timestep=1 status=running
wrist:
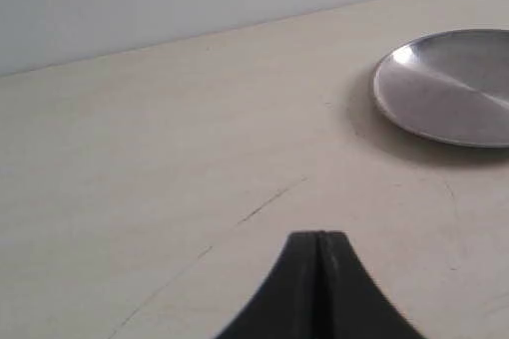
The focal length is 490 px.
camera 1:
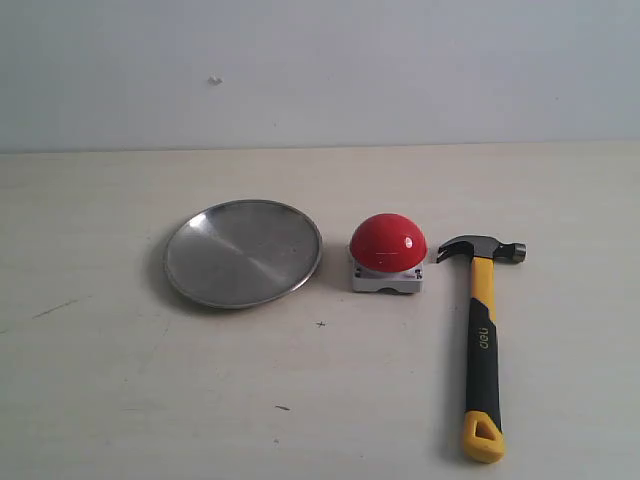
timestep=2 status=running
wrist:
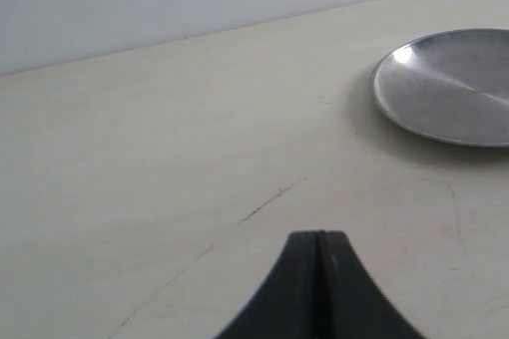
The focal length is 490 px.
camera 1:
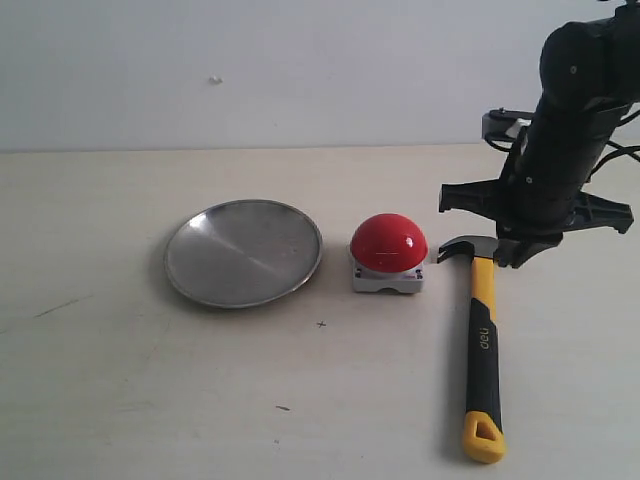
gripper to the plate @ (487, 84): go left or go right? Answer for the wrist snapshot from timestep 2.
Right, as far as I can tell.
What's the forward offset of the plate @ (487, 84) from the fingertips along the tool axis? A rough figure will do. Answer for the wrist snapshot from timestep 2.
Roughly 356 millimeters ahead of the tips.
